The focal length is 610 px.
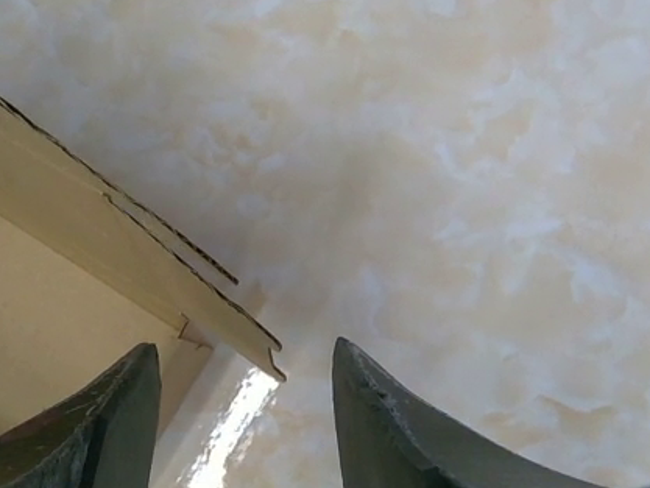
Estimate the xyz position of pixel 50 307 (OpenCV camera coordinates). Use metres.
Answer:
(-0.126, 0.029, 0.267)

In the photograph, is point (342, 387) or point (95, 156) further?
point (95, 156)

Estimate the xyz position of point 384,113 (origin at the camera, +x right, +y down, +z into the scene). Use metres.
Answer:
(0.026, -0.059, 0.282)

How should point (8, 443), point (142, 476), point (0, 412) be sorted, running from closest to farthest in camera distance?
point (8, 443) < point (142, 476) < point (0, 412)

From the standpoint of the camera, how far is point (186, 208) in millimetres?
276

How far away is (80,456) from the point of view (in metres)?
0.079

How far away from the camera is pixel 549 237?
263 mm

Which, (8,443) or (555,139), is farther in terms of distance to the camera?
(555,139)

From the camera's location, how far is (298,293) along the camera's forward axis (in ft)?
0.863

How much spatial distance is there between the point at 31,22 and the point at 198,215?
14.4 centimetres

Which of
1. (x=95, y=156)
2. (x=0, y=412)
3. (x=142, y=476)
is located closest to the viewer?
(x=142, y=476)

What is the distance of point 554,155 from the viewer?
272 mm

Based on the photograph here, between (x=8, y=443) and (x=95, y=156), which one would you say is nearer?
(x=8, y=443)

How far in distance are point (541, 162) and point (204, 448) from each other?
0.613 ft

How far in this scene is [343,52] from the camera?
0.291m

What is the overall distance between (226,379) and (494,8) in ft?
0.676

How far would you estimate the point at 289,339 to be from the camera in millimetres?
258

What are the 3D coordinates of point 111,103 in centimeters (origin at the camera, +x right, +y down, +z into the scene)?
(-10.4, -6.9, 29.3)

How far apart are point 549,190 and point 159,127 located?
0.580 feet

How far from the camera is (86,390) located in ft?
0.352

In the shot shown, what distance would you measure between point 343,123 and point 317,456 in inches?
5.72

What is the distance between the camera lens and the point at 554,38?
286 mm

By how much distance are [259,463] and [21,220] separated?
14.5cm
